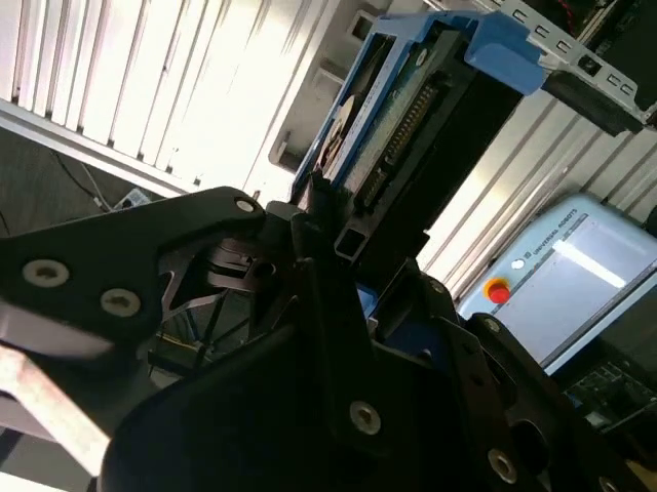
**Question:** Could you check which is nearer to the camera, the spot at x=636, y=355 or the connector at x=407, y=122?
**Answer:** The connector at x=407, y=122.

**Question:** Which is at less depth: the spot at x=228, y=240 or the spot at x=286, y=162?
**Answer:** The spot at x=228, y=240.

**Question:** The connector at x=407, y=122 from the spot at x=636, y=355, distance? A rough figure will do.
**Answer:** ~233 centimetres.

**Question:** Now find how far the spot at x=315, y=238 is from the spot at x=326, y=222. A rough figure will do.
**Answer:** ~2 centimetres.

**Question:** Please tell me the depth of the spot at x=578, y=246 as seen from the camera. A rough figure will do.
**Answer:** ~57 centimetres.

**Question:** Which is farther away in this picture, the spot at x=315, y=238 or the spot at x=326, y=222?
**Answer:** The spot at x=326, y=222.

